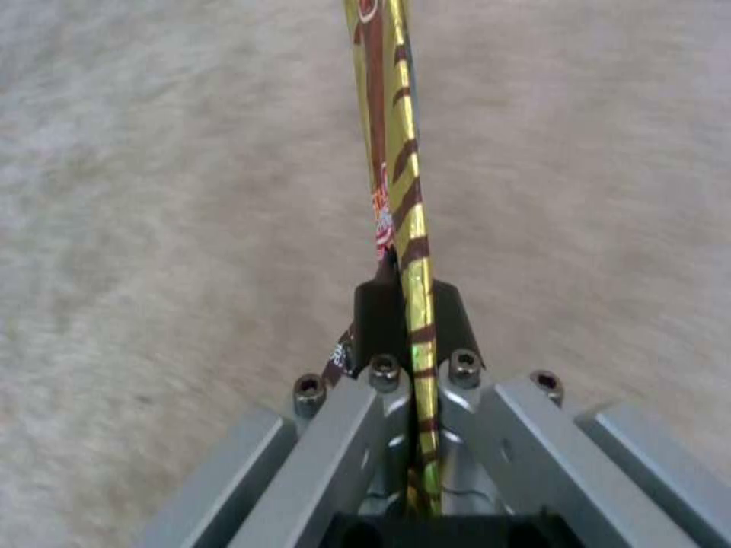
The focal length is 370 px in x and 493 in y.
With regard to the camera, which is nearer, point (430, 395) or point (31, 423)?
point (430, 395)

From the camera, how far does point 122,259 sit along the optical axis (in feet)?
0.651

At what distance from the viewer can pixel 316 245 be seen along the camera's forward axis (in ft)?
0.649

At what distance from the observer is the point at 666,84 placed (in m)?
0.209

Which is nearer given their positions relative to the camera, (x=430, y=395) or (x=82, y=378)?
(x=430, y=395)

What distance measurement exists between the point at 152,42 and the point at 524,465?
24.5 centimetres

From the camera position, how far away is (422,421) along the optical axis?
9.5cm

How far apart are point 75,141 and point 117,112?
26mm

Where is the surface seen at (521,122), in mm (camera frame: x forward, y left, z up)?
(206, -86, 64)

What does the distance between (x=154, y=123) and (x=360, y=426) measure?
19.6cm

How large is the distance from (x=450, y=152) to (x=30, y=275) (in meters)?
0.231

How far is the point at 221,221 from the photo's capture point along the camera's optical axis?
200mm

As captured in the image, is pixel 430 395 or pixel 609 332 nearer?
pixel 430 395

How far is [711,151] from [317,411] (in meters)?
0.245

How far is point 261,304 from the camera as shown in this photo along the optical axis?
0.640ft

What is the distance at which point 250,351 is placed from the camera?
193 millimetres

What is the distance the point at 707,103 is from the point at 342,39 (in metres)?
0.206

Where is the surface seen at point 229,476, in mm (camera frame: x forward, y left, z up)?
(66, 24, -26)

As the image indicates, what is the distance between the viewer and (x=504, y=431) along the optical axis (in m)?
0.079

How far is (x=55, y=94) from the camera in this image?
21.0 cm

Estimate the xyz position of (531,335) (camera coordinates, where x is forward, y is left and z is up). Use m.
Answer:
(0.194, -0.086, -0.023)
